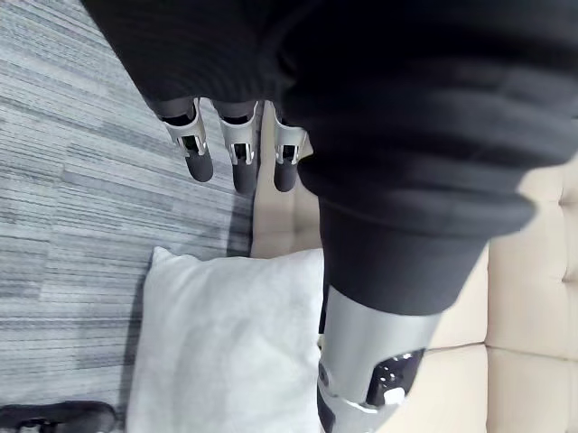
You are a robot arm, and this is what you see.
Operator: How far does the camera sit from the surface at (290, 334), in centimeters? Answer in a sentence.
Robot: The range from the camera to the surface at (290, 334) is 37.9cm.
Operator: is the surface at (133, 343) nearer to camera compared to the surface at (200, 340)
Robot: Nope.
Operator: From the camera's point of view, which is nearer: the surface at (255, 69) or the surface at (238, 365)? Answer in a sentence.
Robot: Looking at the surface at (255, 69) and the surface at (238, 365), what sits nearer the lens is the surface at (255, 69).
